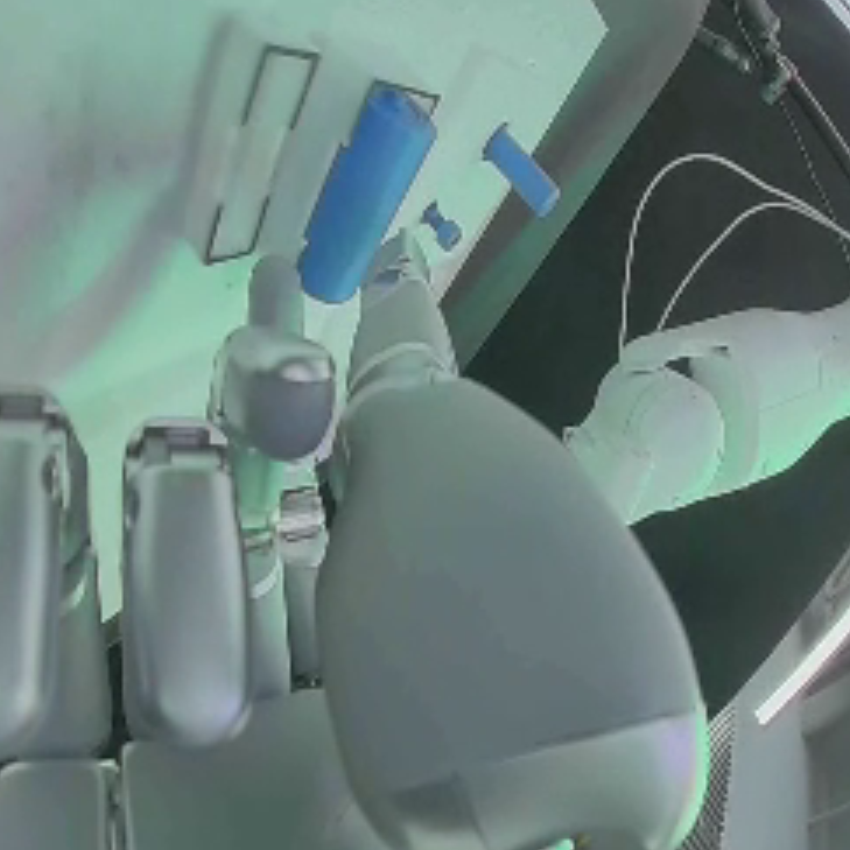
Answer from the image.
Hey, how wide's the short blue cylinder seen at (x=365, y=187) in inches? roughly 0.9 inches
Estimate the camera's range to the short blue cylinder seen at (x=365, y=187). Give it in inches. The short blue cylinder seen at (x=365, y=187) sits about 5.5 inches away.
